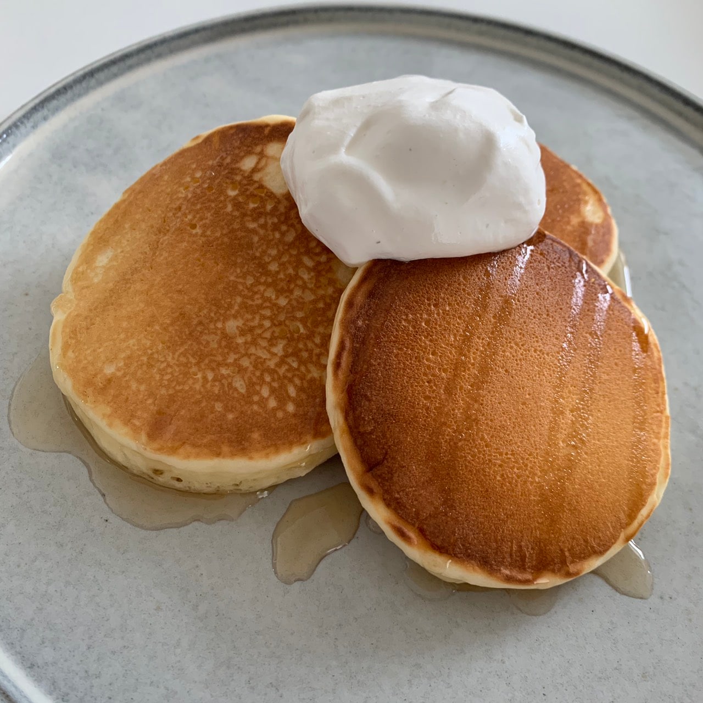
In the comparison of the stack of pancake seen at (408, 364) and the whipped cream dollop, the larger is the stack of pancake.
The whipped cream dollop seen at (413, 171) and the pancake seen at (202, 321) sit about 2.7 in from each other.
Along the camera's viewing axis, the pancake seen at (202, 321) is 10.0 in out.
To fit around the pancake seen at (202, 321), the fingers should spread 3.8 in.
